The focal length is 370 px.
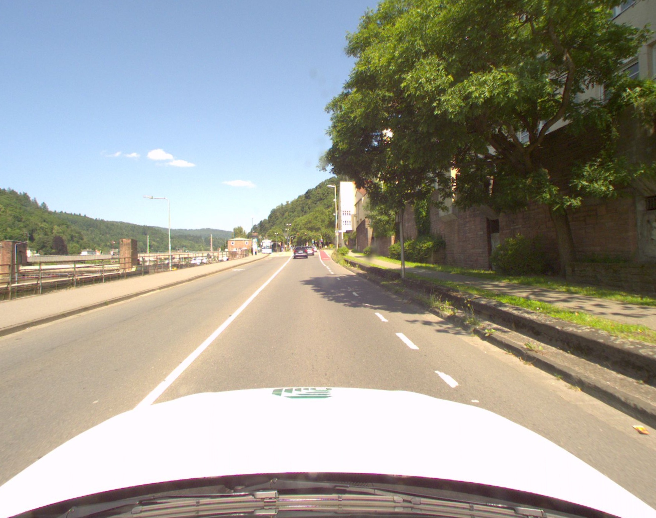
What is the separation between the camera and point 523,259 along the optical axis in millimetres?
13039

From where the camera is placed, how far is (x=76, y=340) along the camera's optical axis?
6434 mm

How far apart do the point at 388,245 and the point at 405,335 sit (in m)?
27.8

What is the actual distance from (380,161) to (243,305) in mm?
5597

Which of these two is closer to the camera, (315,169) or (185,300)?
(185,300)

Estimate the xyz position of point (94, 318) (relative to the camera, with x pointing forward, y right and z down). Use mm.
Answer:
(8862, -5904, 1481)

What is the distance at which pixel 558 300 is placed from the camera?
7.68 m

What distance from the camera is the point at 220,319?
26.3 feet

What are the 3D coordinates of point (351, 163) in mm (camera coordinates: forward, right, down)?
(12507, 740, -3210)

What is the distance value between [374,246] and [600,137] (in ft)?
98.0

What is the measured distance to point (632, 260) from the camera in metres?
9.25

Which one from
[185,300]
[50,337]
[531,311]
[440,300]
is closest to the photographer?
[531,311]

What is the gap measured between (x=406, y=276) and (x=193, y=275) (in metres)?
13.5

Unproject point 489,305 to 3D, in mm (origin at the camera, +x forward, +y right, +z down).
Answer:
(7208, 2965, 847)

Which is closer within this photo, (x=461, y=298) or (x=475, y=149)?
(x=461, y=298)

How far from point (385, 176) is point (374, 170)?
176cm

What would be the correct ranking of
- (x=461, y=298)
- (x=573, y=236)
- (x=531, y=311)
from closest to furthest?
1. (x=531, y=311)
2. (x=461, y=298)
3. (x=573, y=236)

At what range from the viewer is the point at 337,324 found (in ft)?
23.9

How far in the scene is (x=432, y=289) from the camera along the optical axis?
10137 mm

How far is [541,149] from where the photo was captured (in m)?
13.5

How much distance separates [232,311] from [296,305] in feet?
5.54

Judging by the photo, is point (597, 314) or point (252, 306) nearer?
point (597, 314)

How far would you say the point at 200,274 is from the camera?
22227mm
